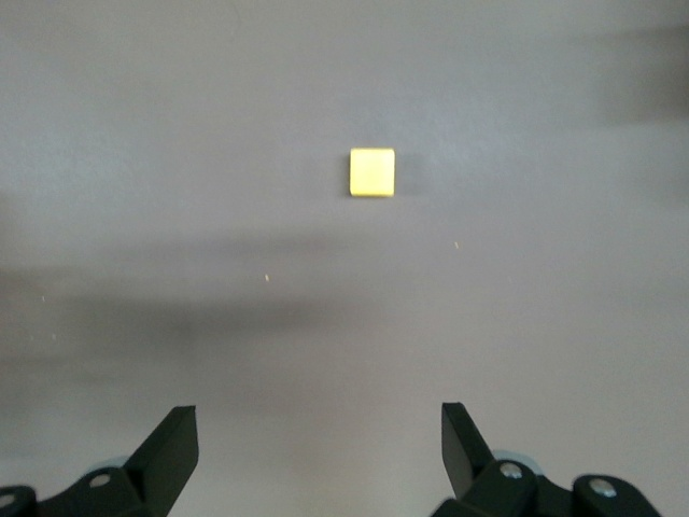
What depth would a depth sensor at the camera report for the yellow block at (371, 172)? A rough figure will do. 47 cm.
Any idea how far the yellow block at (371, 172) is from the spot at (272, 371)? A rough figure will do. 30 cm.
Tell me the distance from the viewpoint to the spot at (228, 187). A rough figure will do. 53 cm.
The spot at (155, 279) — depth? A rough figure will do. 55 cm.
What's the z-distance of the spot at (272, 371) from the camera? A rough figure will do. 57 cm.
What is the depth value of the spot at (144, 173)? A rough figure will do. 53 cm.
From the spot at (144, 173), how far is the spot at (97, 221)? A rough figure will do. 9 cm.
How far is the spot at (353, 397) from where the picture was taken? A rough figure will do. 57 cm.
